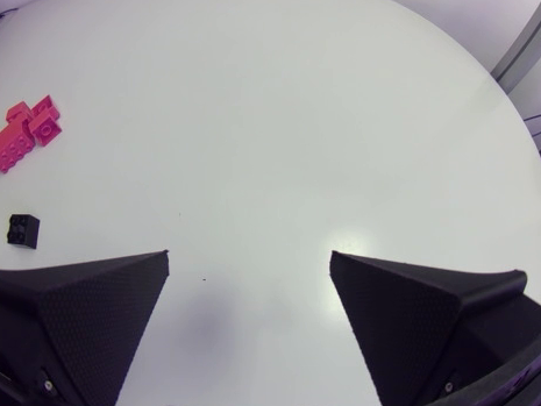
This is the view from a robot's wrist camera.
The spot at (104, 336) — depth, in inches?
2.3 inches
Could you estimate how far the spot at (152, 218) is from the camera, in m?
0.212 metres
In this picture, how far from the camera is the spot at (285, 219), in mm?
226 millimetres
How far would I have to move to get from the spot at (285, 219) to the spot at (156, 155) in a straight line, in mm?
135 millimetres
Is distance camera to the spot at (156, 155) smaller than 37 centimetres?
Yes
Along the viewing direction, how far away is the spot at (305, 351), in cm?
18.8 centimetres
